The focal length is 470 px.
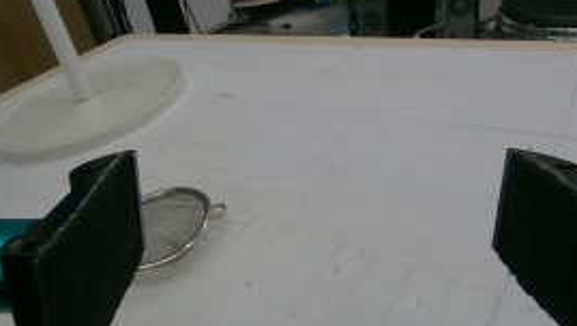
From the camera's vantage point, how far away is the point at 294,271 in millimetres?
235

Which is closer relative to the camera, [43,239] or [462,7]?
[43,239]

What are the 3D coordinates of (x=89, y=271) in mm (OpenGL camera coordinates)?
(-33, -18, -75)

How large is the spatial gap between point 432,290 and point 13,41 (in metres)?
2.156

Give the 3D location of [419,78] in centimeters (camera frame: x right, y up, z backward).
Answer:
(10.8, 7.1, -39.1)

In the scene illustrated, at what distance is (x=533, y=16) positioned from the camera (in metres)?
1.022

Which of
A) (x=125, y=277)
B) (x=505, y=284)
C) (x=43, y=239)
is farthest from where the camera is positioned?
(x=505, y=284)

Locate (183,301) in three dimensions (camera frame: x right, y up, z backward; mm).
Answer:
(-53, -70, -233)

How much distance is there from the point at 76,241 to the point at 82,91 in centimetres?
44.9

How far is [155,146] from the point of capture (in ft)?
1.252

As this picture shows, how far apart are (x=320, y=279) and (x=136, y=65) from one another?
40.3 centimetres

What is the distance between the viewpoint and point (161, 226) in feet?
0.948

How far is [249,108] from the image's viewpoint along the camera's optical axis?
40.8 centimetres

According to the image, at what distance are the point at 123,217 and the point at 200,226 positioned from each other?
19.1 centimetres

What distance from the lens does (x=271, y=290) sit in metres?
0.228

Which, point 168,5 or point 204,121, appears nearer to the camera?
point 204,121

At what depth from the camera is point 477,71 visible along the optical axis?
379 millimetres

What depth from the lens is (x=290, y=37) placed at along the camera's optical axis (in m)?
0.548

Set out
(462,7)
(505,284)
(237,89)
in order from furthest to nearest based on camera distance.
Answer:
(462,7) > (237,89) > (505,284)

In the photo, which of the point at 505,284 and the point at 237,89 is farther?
the point at 237,89

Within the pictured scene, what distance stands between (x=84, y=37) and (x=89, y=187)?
2282mm

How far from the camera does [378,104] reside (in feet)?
1.205

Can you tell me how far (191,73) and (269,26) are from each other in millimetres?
2520
